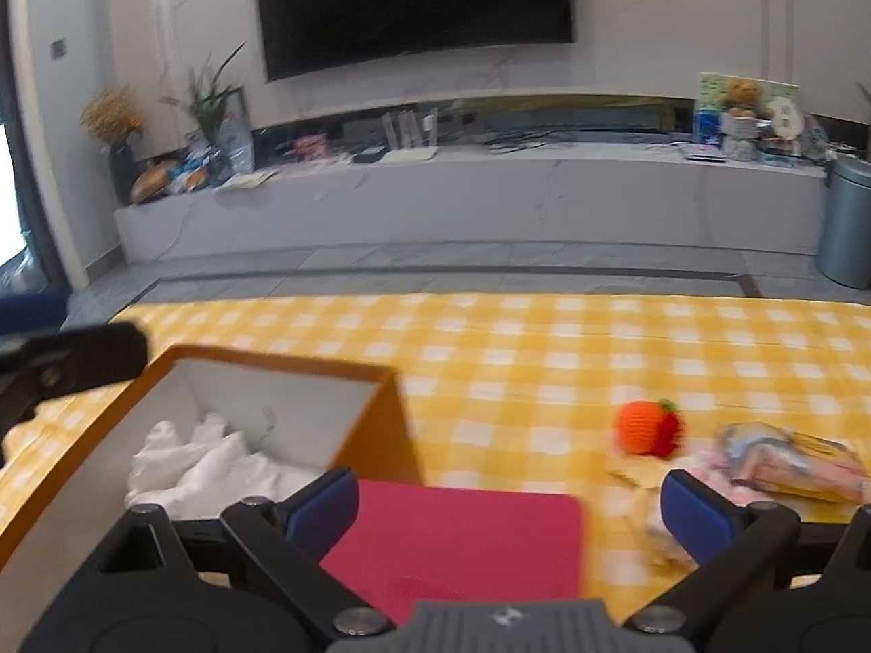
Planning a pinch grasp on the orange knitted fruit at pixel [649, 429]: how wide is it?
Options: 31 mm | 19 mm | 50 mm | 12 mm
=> 50 mm
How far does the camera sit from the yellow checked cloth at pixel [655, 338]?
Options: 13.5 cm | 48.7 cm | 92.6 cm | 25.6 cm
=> 48.7 cm
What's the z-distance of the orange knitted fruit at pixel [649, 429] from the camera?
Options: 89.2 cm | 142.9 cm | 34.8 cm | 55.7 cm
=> 34.8 cm
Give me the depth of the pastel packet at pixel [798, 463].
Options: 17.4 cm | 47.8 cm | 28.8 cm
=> 28.8 cm
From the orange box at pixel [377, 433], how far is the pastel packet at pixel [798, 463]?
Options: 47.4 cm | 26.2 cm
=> 26.2 cm
